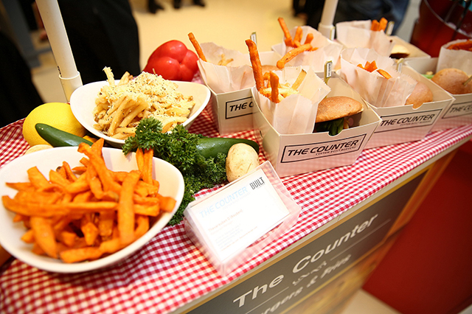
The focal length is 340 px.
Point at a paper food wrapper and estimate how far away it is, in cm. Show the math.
Location: (294, 104)
Opposite edges: (275, 129), (316, 74)
Apparent size = sqrt((316 - 275)^2 + (129 - 74)^2) = 69 px
True size ≈ 9.4 cm
Depth = focal length * true size / apparent size = 340 * 9.4 / 69 = 46.3 cm
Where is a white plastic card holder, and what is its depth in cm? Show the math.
Location: (241, 217)
Opposite edges: (195, 245), (285, 188)
Apparent size = sqrt((285 - 195)^2 + (245 - 188)^2) = 107 px
True size ≈ 12.7 cm
Depth = focal length * true size / apparent size = 340 * 12.7 / 107 = 40.4 cm
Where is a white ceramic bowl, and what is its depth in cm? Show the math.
Location: (92, 91)
Opposite edges: (73, 110), (209, 98)
Apparent size = sqrt((209 - 73)^2 + (110 - 98)^2) = 137 px
True size ≈ 20.7 cm
Depth = focal length * true size / apparent size = 340 * 20.7 / 137 = 51.4 cm
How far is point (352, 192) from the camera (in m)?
0.49
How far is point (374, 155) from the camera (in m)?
0.56
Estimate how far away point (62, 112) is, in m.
0.49
